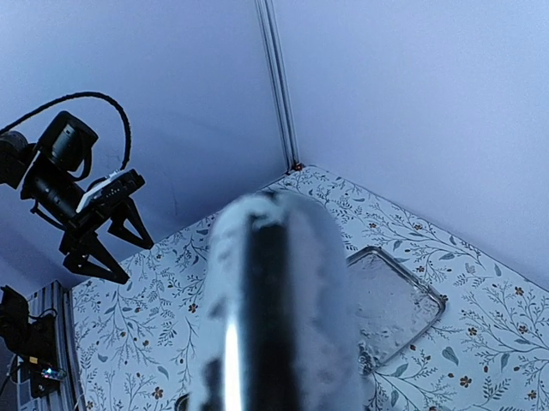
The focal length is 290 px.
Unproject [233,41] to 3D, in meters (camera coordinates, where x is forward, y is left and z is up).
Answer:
(0.614, 0.099, 0.384)

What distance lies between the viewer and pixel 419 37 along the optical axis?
37.8 centimetres

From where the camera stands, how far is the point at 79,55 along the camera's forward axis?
1.418 ft

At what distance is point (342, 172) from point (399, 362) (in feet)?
1.59

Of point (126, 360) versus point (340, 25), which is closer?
point (126, 360)

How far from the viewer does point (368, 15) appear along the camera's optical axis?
0.43 m

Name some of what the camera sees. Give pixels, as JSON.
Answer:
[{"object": "blurred tongs handle", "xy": [274, 308]}]

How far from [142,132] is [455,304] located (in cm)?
68.6

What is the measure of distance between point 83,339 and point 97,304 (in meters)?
0.09

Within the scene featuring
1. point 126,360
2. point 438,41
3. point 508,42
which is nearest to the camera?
point 508,42

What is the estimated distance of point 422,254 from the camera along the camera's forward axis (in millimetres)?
472

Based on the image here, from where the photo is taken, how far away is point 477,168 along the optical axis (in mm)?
403

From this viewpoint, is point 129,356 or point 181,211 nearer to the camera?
point 129,356

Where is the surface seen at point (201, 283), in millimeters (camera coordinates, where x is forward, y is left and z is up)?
(513, 137, -147)

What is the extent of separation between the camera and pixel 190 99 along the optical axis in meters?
0.62

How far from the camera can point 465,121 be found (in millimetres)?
387

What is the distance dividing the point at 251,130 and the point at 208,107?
0.460ft

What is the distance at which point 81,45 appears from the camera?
1.396 ft
